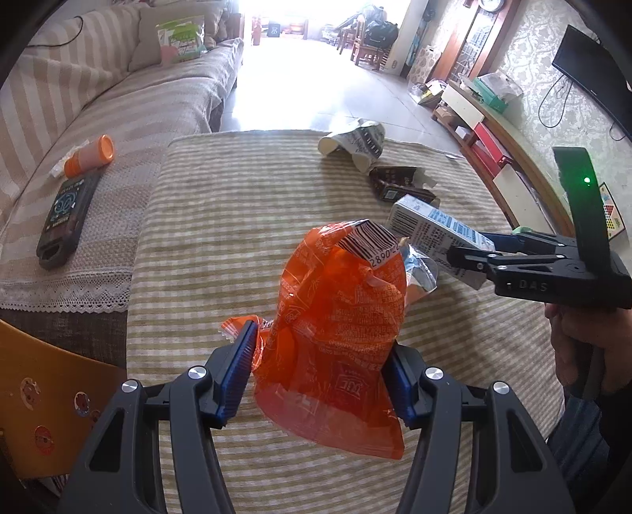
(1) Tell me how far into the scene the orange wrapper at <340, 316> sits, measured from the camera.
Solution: 3.6 in
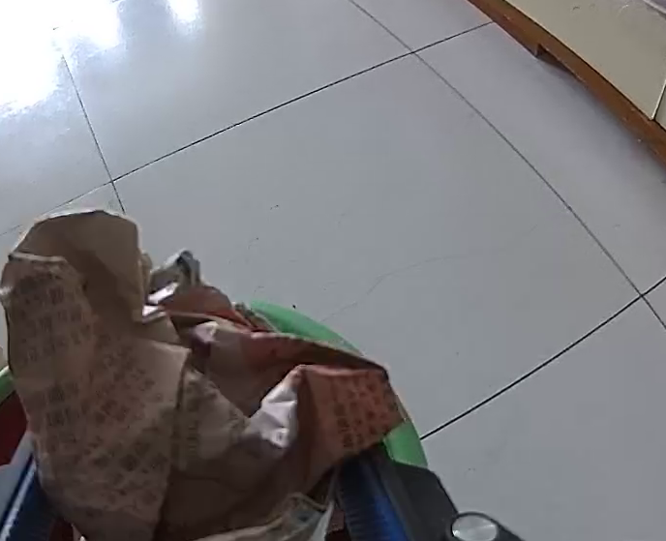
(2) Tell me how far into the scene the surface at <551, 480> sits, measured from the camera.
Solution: 25.2 in
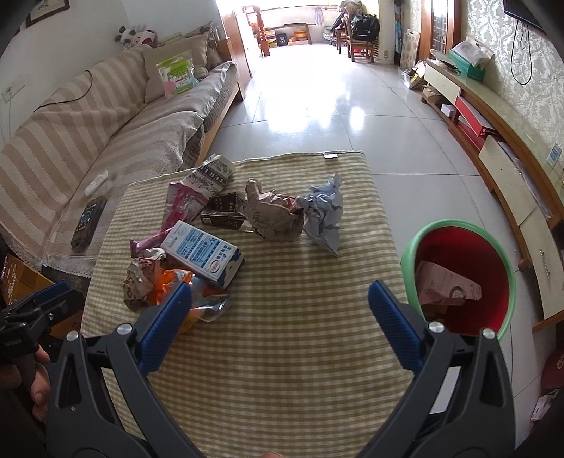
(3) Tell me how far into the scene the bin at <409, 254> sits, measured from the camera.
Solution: 10.5 in
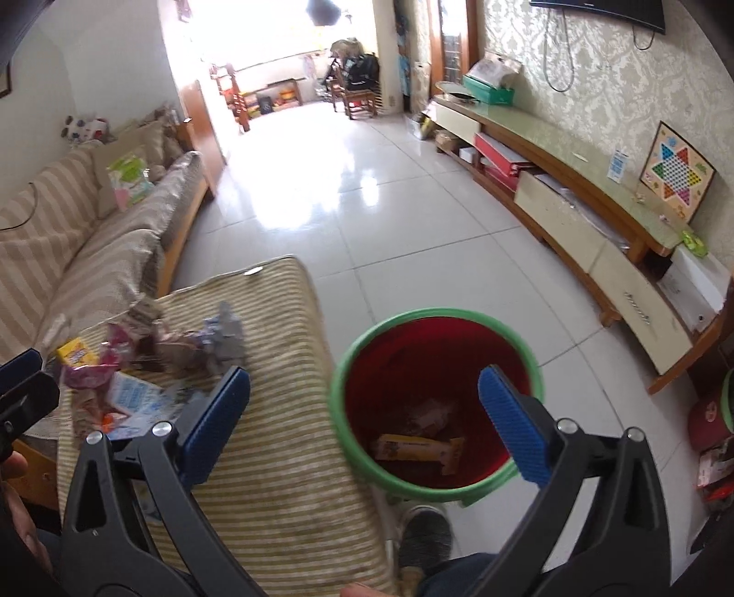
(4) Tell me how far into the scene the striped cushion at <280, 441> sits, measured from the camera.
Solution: 9.8 in
